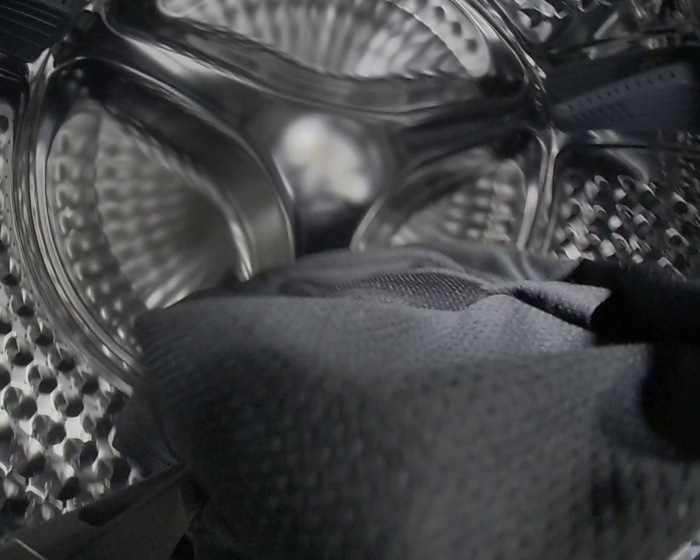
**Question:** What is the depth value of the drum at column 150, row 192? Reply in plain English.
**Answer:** The depth is 0.175 m.

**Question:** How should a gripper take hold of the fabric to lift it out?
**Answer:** Pinch a raised fold and pull gently.

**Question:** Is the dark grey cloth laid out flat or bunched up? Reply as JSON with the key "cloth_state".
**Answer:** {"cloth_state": "bunched up"}

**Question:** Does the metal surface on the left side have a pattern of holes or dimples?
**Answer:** Yes, it does.

